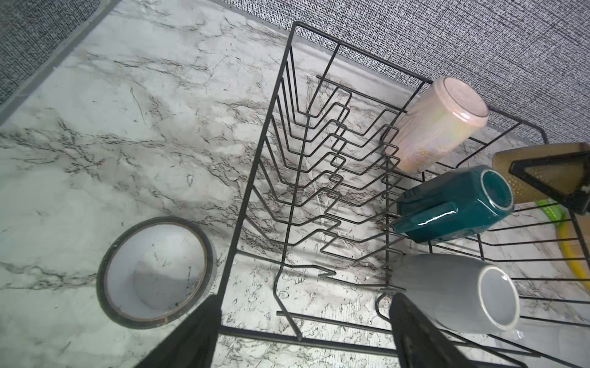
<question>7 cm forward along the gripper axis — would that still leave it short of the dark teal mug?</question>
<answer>Yes.</answer>
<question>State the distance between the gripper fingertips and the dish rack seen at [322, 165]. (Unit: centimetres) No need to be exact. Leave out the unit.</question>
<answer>26</answer>
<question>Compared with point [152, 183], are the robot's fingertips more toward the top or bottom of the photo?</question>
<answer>Bottom.</answer>
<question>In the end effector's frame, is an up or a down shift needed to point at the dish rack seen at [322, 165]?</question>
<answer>down</answer>
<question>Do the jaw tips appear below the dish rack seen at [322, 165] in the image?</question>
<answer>Yes.</answer>
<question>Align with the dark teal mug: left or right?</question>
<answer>right</answer>
